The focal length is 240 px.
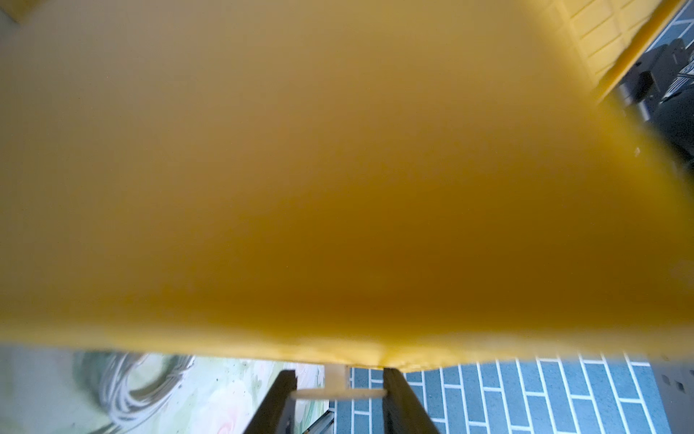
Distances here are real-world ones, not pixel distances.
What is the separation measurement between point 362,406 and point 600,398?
0.483 metres

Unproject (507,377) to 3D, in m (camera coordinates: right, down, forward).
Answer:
(0.369, 0.296, 0.529)

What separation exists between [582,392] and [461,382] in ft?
0.757

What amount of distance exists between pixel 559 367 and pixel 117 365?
0.737m

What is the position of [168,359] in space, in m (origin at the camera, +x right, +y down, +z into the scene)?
(-0.102, 0.071, 0.146)

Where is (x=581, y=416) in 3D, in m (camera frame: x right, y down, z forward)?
(0.486, 0.342, 0.483)

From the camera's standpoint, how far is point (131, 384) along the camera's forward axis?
124mm

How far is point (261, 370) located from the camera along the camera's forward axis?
252 mm

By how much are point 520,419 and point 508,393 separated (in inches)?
1.74

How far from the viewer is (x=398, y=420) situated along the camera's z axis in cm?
7.0

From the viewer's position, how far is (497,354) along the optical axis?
88mm

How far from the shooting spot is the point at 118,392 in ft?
0.385

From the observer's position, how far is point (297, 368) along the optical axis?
1.171ft

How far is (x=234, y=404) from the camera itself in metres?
0.208

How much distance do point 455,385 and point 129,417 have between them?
0.602 m

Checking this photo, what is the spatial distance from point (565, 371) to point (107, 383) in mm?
744

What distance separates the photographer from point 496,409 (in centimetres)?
51.3

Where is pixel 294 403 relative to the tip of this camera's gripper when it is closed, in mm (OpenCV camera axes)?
(-15, 4, -13)

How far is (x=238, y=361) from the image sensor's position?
21.4 cm
